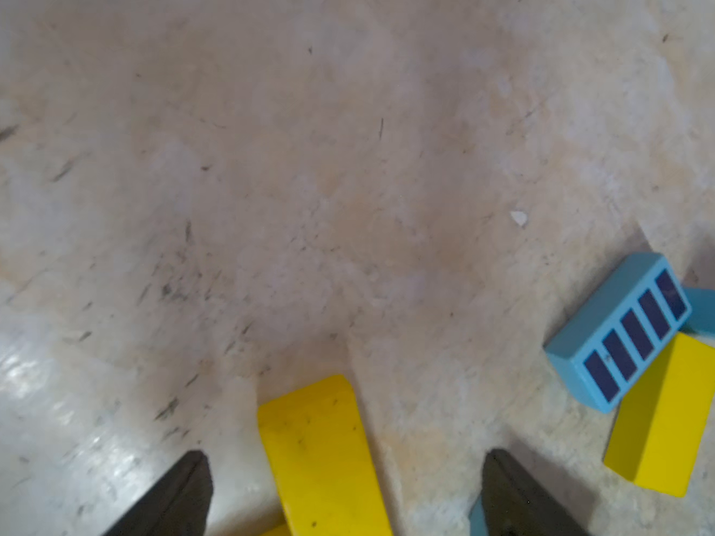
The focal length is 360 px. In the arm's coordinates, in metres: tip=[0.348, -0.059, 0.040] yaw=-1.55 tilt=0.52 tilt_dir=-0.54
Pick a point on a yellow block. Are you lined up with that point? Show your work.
Yellow block: pixel (320, 425)
Spot straight below the gripper: (329, 440)
Gap right in the picture ≈ -0.002 m
Gap up in the picture ≈ 0.005 m
Picture right, in the arm's axes = (cos(yaw), sin(yaw)) = (cos(-1.55), sin(-1.55)) = (0.021, -1.000)
Picture up, in the arm's axes = (-sin(yaw), cos(yaw)) = (1.000, 0.021)
Move = gap right × picture right + gap up × picture up = -0.002 × (0.021, -1.000) + 0.005 × (1.000, 0.021) = (0.005, 0.002) m
Target = tip + move = (0.348, -0.059) + (0.005, 0.002) = (0.353, -0.057) m
Distance to move = √(0.005² + 0.002²) = 0.005 m
Lined up (within 0.02 m)? 0.005 < 0.02, so yes
